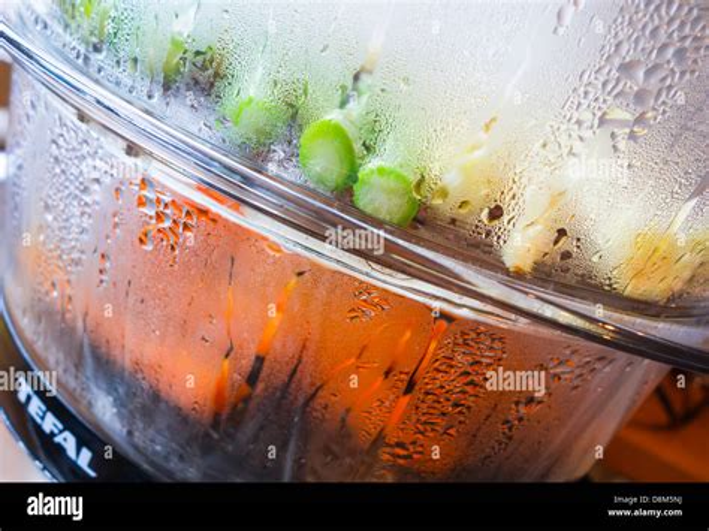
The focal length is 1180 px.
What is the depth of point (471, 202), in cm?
36.3
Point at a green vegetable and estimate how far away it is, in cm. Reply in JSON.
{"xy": [328, 154], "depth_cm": 35.5}
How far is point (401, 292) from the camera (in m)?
0.37
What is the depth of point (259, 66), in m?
0.36
